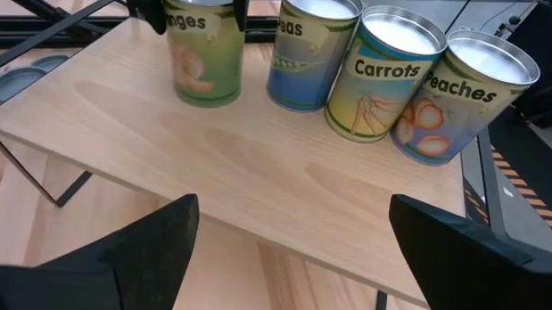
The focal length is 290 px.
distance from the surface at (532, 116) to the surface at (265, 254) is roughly 242.2 cm
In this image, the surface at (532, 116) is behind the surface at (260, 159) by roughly 172.1 cm.
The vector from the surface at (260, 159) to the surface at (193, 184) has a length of 6.0 cm.
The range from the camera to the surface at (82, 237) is 32.4 cm.
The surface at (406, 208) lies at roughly 9.6 cm from the camera.
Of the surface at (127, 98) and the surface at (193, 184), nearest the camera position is the surface at (193, 184).
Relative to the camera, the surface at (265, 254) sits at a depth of 34.5 cm.
